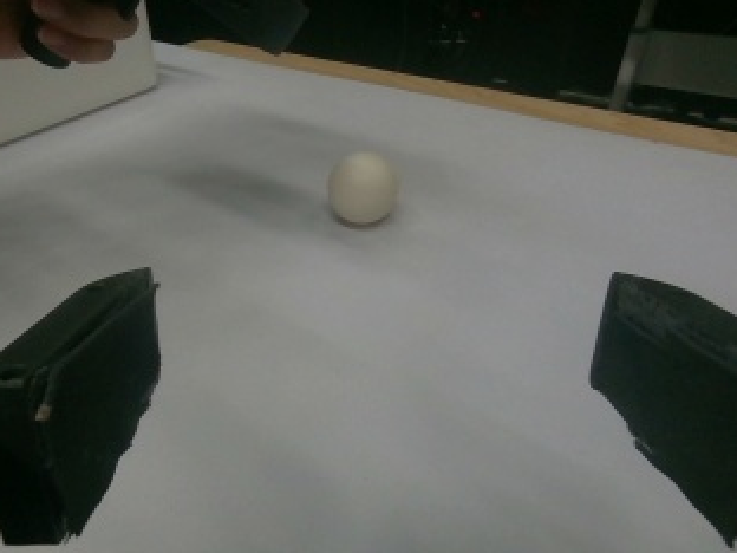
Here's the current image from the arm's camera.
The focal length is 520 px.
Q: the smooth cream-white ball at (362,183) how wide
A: Close to 3.7 centimetres.
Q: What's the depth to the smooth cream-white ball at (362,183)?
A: 27.5 centimetres.
